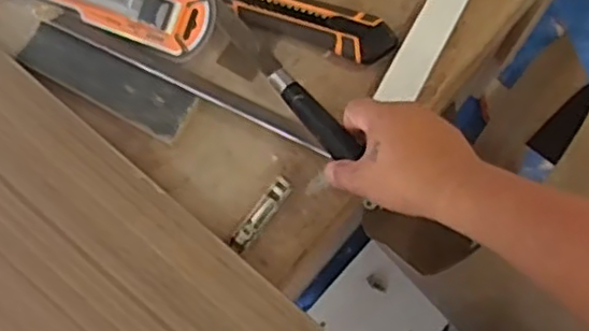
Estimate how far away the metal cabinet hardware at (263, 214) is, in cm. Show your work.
Endpoints: (289, 180), (233, 249)
Actual size ≈ 7.5 cm
Size in pixels = √((289 - 233)² + (249 - 180)²) = 89 px
Focal length ≈ 700 px
Depth = focal length · actual size / size in pixels = 700 · 7.5 / 89 = 59.0 cm
